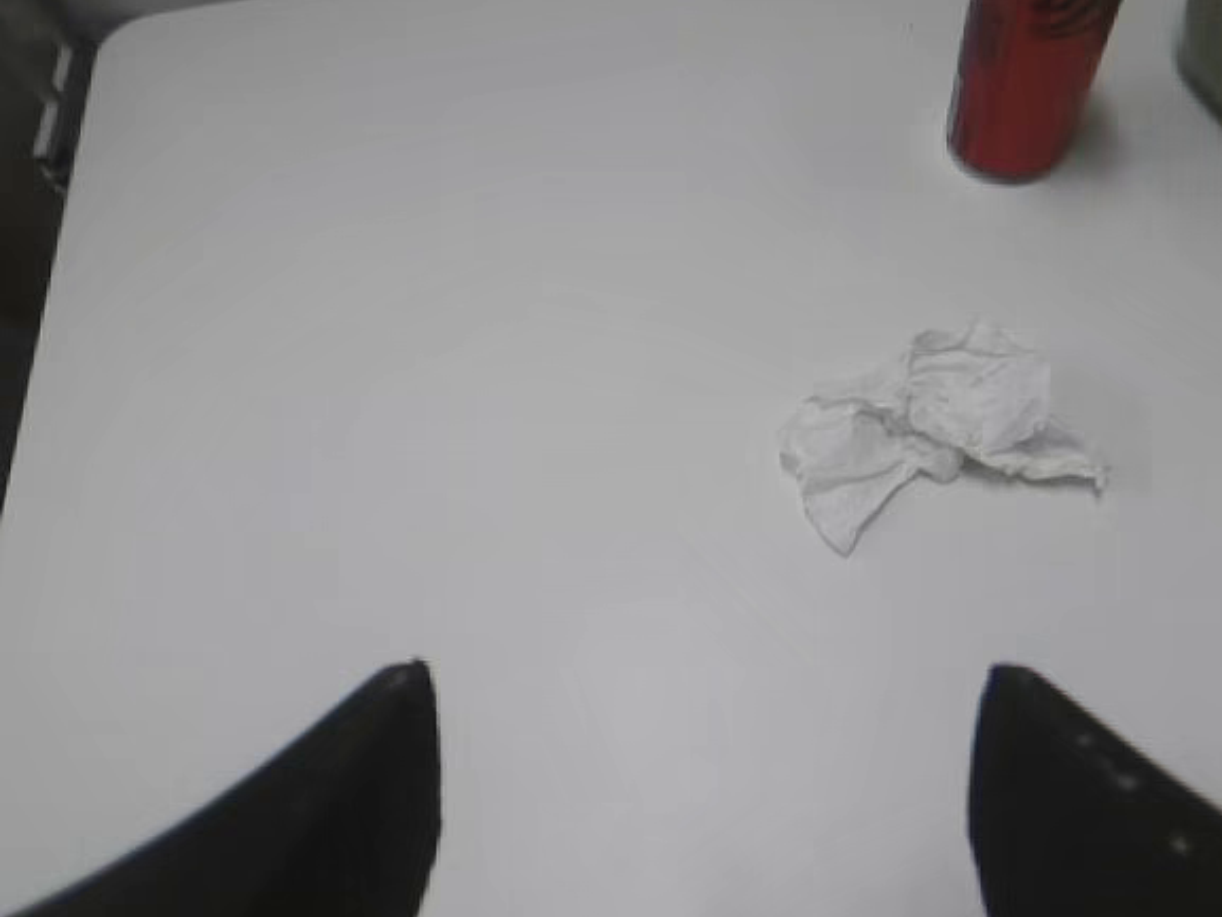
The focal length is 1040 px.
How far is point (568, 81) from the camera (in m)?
0.516
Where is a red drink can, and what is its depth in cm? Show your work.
Position in the image: (1032, 43)
Edge pixels: (960, 64), (1086, 89)
Apparent span = √((1086 - 960)² + (89 - 64)²) = 128 px
True span ≈ 5.1 cm
Distance from the camera = focal length · true span / apparent span = 1040 · 5.1 / 128 = 41.4 cm
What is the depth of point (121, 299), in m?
0.482
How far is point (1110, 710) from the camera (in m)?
0.358
